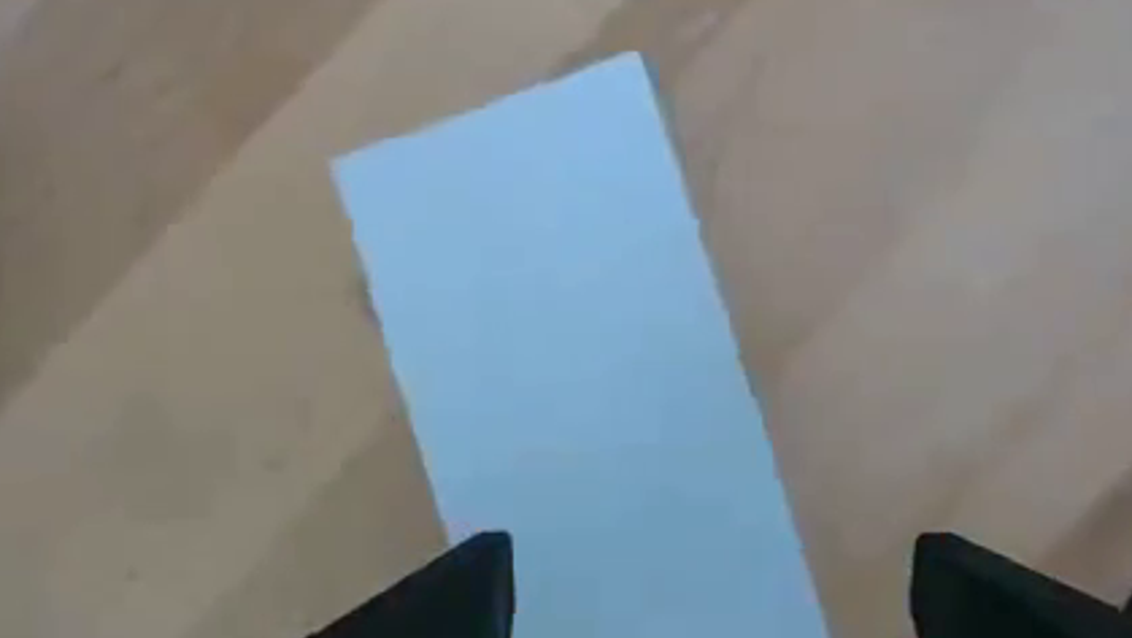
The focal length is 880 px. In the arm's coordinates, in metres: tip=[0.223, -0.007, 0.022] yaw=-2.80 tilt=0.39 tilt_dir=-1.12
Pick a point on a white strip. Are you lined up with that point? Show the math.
White strip: at (584, 417)
Going straight down, the gripper lands at: (681, 547)
Error right in the picture ≈ -0.015 m
Error up in the picture ≈ 0.020 m
Picture right, in the arm's axes = (cos(yaw), sin(yaw)) = (cos(-2.80), sin(-2.80)) = (-0.942, -0.335)
Picture up, in the arm's axes = (-sin(yaw), cos(yaw)) = (0.335, -0.942)
Move = error right · picture right + error up · picture up = -0.015 · (-0.942, -0.335) + 0.020 · (0.335, -0.942) = (0.021, -0.014) m
New position = tip + move = (0.223, -0.007) + (0.021, -0.014) = (0.244, -0.021) m
Length of the move = √(0.021² + (-0.014)²) = 0.025 m
Lined up (within 0.02 m)? 0.025 ≥ 0.02, so no
